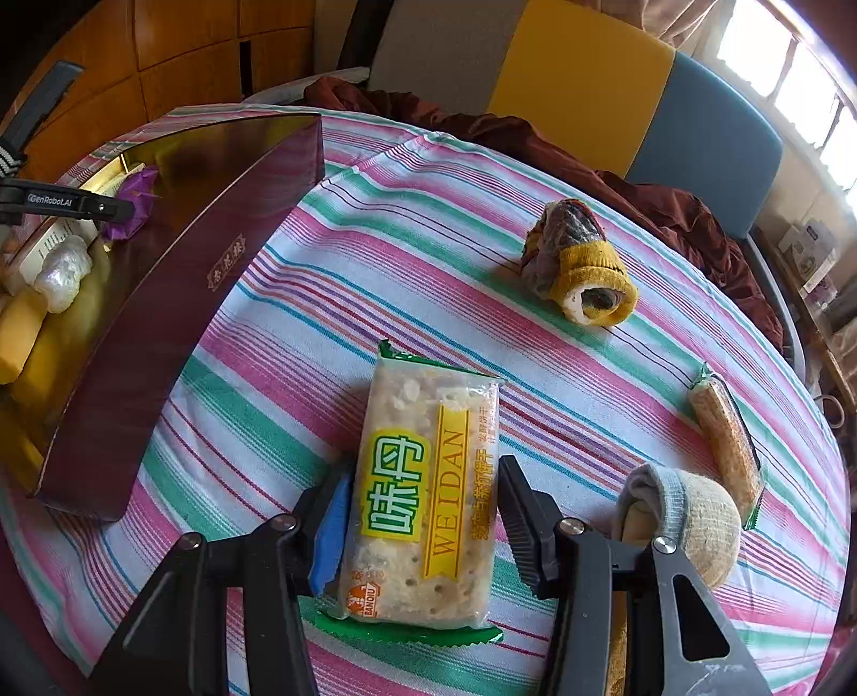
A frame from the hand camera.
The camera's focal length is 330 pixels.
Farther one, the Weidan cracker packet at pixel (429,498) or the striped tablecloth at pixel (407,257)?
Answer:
The striped tablecloth, I'd say.
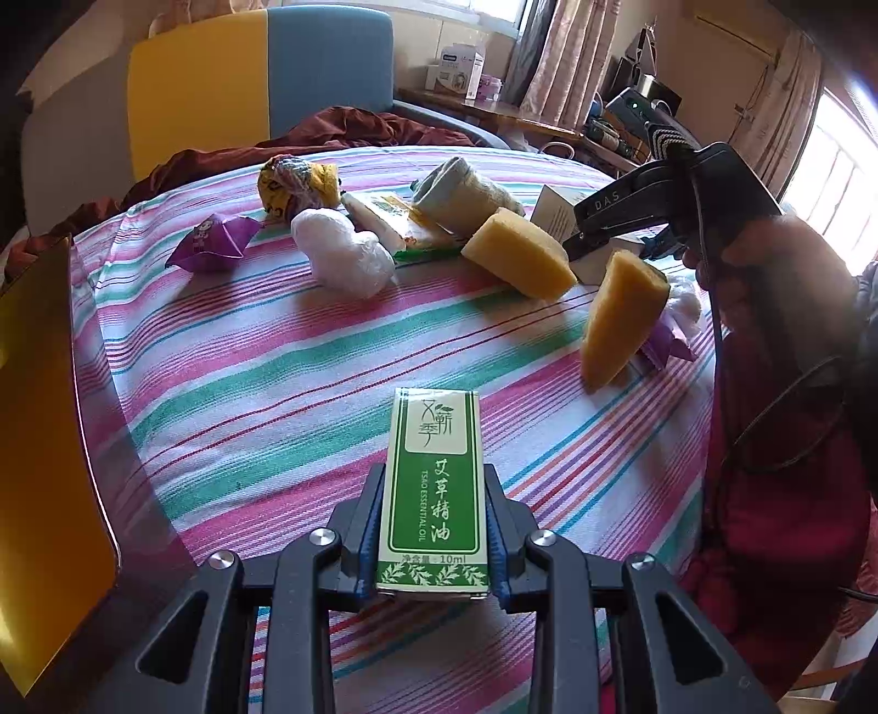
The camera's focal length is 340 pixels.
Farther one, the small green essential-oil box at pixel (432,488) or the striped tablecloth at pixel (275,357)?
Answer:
The striped tablecloth, I'd say.
